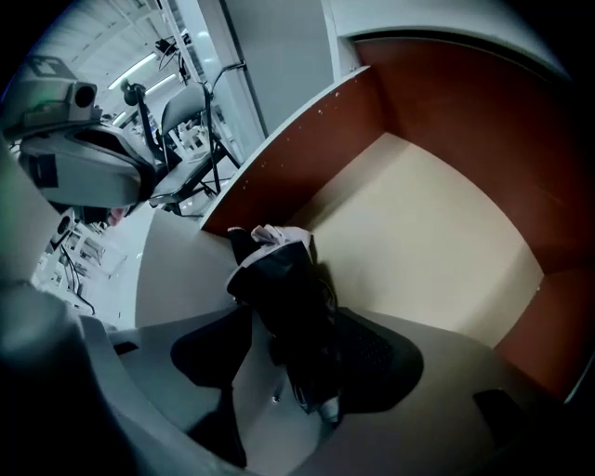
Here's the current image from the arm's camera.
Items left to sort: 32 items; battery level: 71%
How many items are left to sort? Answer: 32 items
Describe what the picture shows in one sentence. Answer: A wide-angle view from a robot's gripper shows a dark item with a pale end at the jaws, beside an open box-like space with reddish-brown sides and a cream bottom, with a bright room in the background.
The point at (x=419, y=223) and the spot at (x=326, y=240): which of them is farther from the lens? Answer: The spot at (x=326, y=240).
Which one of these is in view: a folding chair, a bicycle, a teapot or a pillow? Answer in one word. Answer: Chair
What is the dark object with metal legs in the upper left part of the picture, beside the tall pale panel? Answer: It is a folding chair.
